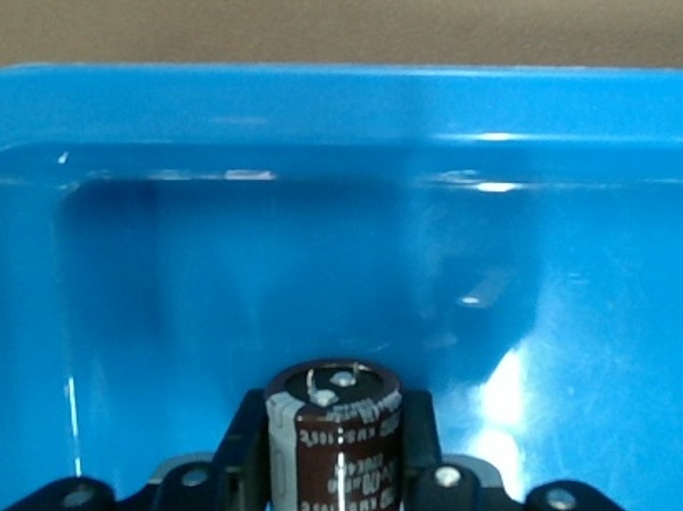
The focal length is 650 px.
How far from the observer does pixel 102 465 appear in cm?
16.7

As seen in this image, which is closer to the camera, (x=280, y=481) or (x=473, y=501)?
(x=473, y=501)

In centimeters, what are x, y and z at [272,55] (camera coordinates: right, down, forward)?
(-1.6, -4.5, 14.4)

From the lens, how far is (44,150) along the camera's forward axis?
12.1 centimetres

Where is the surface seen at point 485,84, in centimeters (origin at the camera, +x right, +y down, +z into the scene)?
(2.6, -3.0, 11.1)

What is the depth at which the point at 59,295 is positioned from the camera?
0.154 metres

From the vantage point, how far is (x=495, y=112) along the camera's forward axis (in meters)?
0.112

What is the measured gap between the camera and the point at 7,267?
141 mm

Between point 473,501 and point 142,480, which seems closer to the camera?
point 473,501

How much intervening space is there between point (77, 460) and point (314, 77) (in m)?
0.115

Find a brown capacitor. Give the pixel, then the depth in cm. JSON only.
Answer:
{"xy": [340, 475], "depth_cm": 13.4}

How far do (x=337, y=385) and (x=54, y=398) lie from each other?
6.9 centimetres

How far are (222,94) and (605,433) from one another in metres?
0.122

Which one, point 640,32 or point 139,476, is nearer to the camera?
point 640,32

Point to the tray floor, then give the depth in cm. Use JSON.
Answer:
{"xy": [640, 302], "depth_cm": 15.1}

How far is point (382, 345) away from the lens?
0.514 ft

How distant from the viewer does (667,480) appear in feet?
0.531

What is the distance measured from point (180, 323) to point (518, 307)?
8.1cm

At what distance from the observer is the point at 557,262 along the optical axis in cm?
15.0
